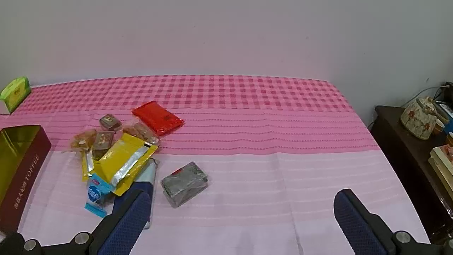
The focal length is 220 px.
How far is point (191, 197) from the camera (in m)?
0.293
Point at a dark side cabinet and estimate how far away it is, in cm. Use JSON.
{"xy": [416, 156], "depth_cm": 48.7}
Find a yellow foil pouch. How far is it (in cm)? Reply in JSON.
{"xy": [126, 162], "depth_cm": 28.8}
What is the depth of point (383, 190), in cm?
31.9
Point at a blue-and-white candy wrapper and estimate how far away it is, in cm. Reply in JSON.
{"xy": [96, 193], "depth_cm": 24.5}
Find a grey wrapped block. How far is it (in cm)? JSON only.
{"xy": [185, 183], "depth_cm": 28.3}
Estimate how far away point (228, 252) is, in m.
0.238
